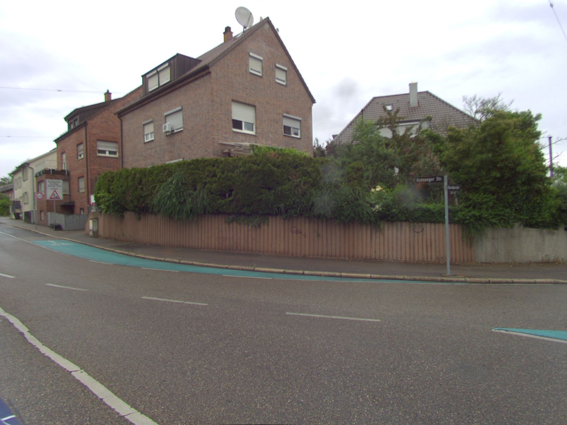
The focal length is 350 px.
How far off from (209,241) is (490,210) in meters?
11.6

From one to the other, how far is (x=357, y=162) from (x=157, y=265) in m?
9.61

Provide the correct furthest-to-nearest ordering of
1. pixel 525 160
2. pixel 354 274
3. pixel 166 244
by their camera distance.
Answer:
pixel 166 244 → pixel 525 160 → pixel 354 274

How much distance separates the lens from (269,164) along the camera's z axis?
14.2 meters

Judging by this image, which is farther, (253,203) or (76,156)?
(76,156)

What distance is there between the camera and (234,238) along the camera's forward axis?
15.2 m

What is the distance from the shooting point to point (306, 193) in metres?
14.3

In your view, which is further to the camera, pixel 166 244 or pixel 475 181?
pixel 166 244

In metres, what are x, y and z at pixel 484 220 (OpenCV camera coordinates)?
(8.05, 0.30, 14.77)

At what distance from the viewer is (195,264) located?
39.4 feet

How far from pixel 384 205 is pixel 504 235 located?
5383 millimetres

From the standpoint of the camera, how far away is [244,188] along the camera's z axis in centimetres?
1454

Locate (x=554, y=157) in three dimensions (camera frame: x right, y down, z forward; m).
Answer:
(11.12, -2.20, 15.33)

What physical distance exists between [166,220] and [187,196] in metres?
2.21

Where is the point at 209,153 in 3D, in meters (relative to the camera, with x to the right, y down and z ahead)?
(-3.84, -2.93, 17.98)

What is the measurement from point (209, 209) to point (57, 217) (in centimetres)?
2026

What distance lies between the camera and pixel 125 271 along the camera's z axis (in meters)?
10.5

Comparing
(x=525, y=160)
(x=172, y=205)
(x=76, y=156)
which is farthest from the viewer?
(x=76, y=156)

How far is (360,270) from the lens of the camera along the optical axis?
36.7 ft

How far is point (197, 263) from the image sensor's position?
12.0 m

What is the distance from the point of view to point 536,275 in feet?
37.4

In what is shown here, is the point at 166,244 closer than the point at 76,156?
Yes

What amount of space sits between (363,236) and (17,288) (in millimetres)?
11508
